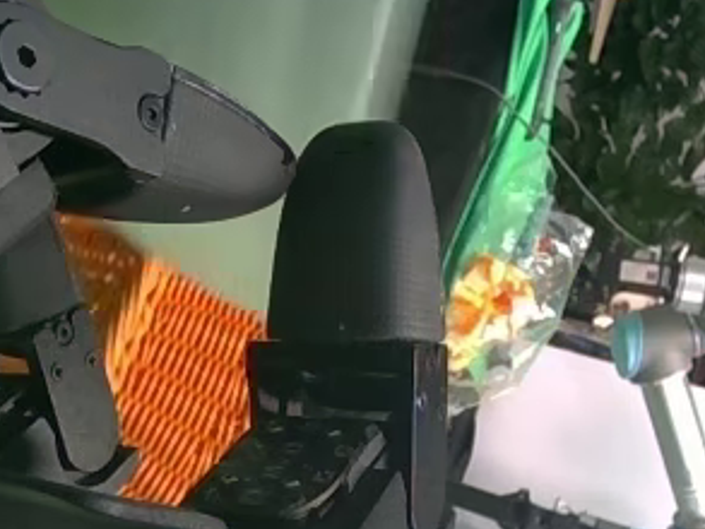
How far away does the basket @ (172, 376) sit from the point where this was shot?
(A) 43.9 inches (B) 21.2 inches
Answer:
(B) 21.2 inches
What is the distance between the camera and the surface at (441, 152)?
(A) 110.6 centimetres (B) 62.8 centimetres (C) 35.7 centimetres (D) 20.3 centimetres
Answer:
(A) 110.6 centimetres
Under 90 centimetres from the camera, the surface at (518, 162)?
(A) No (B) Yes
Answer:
(A) No
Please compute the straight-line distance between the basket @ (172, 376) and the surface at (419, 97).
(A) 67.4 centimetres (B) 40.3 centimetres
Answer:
(A) 67.4 centimetres
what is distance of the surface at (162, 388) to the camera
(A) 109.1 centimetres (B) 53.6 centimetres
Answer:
(B) 53.6 centimetres
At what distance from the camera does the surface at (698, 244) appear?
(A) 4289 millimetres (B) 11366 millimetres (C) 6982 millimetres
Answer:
(A) 4289 millimetres
